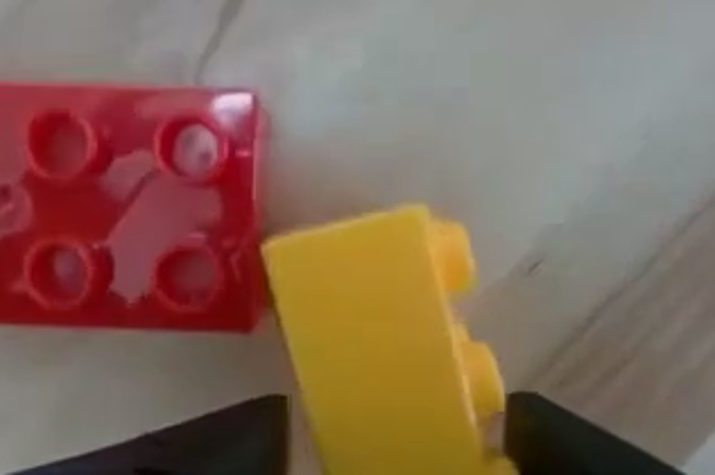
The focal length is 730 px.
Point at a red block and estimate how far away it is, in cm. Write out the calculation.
Location: (10, 202)
Edge pixels: (6, 323), (15, 85)
Apparent size = sqrt((15 - 6)**2 + (323 - 85)**2) = 238 px
Real size ~ 3.0 cm
Depth = focal length * real size / apparent size = 730 * 3.0 / 238 = 9.2 cm
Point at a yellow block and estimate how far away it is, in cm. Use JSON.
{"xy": [399, 430], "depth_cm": 8.6}
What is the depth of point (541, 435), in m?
0.089
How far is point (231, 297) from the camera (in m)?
0.094
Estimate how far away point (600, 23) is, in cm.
10.5
